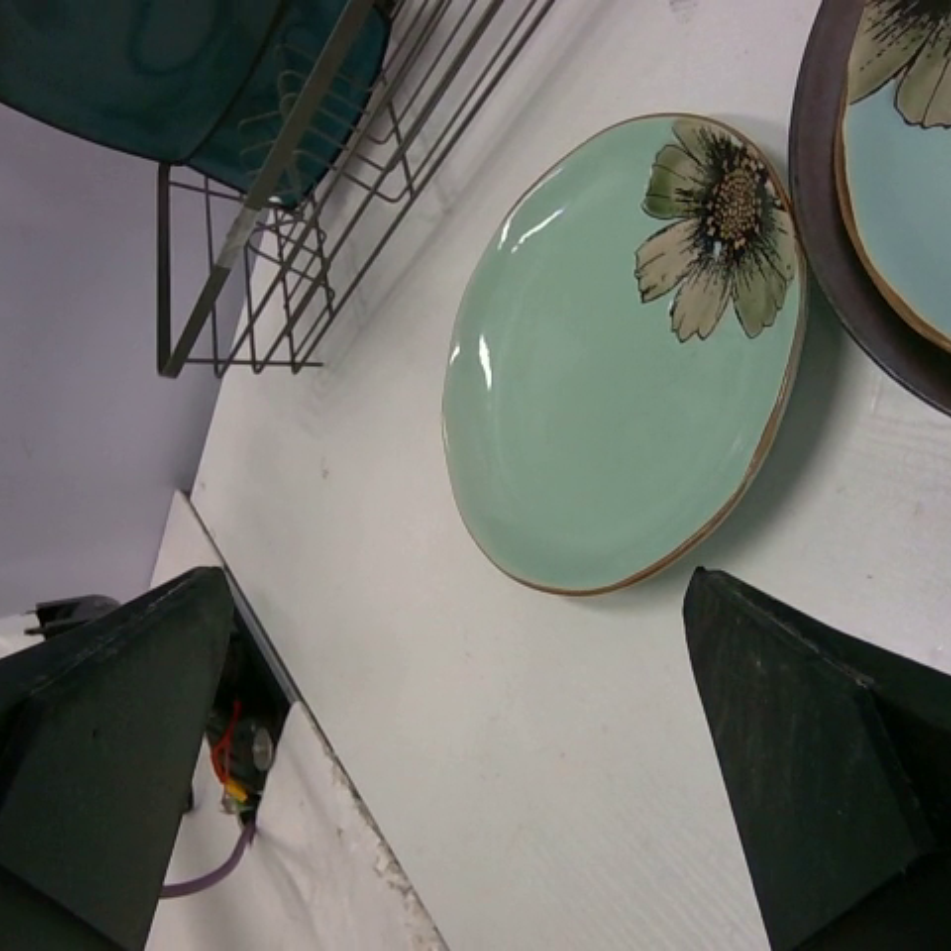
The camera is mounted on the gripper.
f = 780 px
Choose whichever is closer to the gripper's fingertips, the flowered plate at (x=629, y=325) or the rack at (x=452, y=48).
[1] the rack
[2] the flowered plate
2
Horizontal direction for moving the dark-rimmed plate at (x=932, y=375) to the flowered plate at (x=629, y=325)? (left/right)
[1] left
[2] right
1
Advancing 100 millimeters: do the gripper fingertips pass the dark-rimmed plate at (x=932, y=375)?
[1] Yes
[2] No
1
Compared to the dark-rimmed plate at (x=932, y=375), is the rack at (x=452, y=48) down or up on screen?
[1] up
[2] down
1
